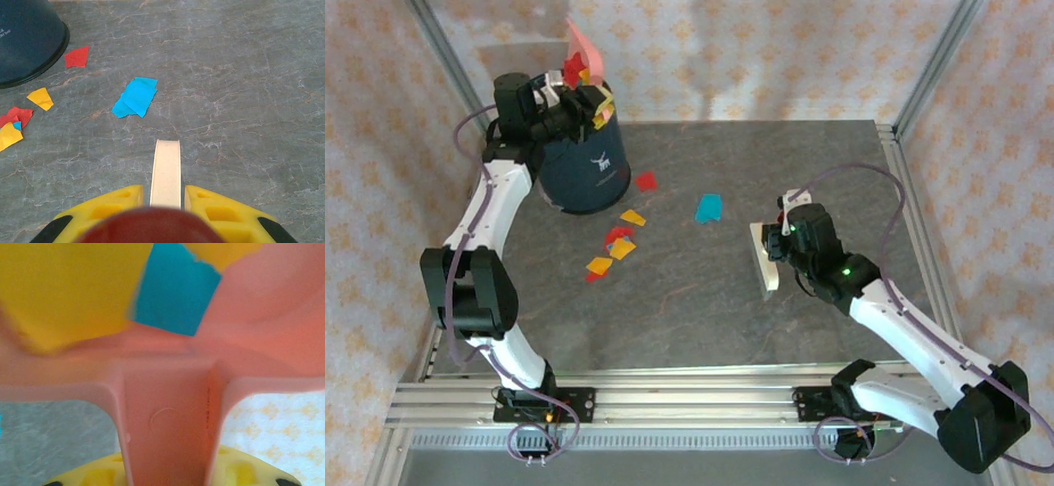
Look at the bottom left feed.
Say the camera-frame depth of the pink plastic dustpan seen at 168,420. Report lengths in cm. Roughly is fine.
6cm.

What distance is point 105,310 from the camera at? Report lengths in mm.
73mm.

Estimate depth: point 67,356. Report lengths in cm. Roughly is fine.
7cm.

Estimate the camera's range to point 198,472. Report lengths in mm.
69mm.

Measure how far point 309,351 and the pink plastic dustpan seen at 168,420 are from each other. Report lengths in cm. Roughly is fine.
4cm.

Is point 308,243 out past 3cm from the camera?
Yes.

